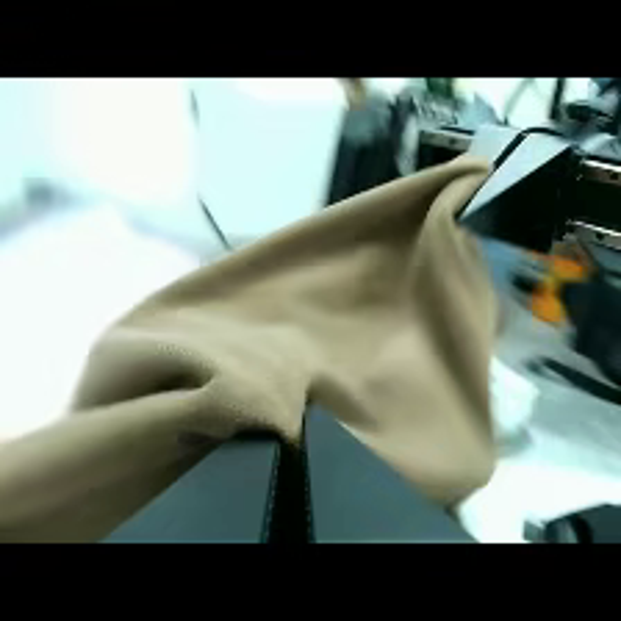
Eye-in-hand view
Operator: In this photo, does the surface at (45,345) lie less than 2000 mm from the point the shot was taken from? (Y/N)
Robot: Y
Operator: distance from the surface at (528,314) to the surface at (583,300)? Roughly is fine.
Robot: about 784 mm
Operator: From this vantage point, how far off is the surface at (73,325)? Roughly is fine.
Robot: about 1106 mm
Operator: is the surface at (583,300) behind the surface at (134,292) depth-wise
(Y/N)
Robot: Y
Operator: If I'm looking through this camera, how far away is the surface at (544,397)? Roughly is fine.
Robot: about 1173 mm
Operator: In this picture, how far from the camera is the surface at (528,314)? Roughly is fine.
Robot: about 2797 mm
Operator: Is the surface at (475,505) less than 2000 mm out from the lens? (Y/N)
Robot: Y
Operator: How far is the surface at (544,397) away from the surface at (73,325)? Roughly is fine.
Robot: about 821 mm
